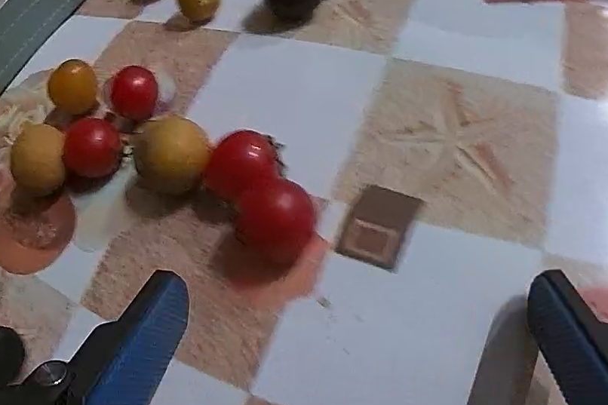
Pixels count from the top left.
In the image, which direction should the yellow fruit at pixel 172,148 be nudged to increase its distance from the small brown card at pixel 377,227, right or left? Left.
A sideways reach starts at the small brown card at pixel 377,227 and ends at the red tomato at pixel 277,216. Which image direction is that, left or right? Left.
Sweeping your eyes across the image from left to right, which do you reach first, the red tomato at pixel 277,216 or the yellow fruit at pixel 172,148? The yellow fruit.
If the photo is trimmed a little at a time from the top, which of the small brown card at pixel 377,227 or the yellow fruit at pixel 172,148 gets cut off first? The yellow fruit.
Which side of the photo, bottom or top, should a crop start from so that the red tomato at pixel 277,216 disappears before the yellow fruit at pixel 172,148? Bottom.
